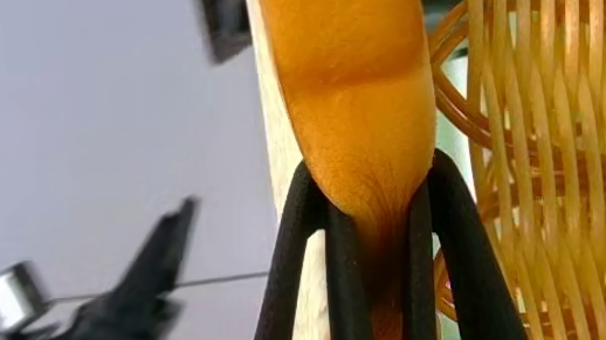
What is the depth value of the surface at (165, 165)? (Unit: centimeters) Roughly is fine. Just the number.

87

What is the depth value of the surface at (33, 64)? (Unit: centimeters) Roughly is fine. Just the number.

84

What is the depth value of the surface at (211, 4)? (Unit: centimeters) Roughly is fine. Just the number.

65

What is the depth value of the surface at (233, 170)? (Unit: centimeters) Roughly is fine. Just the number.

89

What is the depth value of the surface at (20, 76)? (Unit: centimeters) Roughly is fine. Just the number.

84

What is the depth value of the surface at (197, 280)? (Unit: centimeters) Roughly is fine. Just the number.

88

